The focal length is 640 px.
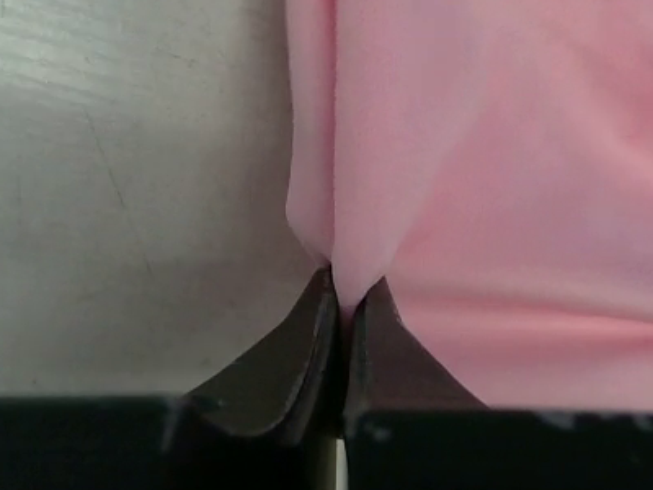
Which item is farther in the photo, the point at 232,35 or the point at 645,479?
the point at 232,35

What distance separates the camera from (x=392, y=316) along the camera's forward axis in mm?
112

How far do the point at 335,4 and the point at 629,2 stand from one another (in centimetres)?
14.9

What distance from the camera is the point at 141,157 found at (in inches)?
6.94

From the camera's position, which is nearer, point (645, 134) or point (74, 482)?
point (74, 482)

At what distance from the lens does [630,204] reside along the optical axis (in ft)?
0.786

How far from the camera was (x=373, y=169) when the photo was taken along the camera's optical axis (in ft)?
0.570

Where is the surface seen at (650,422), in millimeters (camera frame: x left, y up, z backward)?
(-17, -9, -32)

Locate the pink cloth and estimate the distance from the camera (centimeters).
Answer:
(546, 103), 22.4 centimeters

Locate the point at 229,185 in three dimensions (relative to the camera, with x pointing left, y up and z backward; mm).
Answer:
(28, 18, -190)

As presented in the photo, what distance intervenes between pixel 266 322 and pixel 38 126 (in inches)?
3.37

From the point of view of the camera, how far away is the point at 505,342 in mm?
210

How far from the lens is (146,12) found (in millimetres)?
170

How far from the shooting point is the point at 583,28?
23.4 cm

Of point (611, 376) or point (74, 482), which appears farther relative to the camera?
point (611, 376)

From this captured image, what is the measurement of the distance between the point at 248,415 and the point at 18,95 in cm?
12.3

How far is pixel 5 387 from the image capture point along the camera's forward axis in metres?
0.171

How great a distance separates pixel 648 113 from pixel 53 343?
0.231 m
